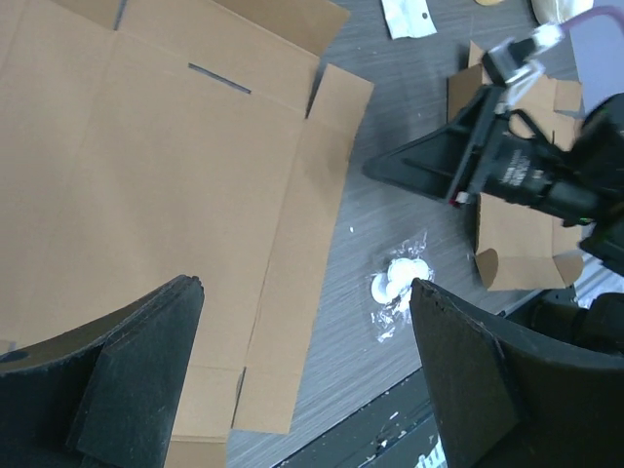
Q: Is the gripper situated to the left of the white paper tag? (Y/N)
A: Y.
Q: is the white paper tag left or right of the box near (168,151) in this picture?
A: right
Q: The box near (168,151) is the goal: which vertical direction on screen gets the white paper tag there?
A: down
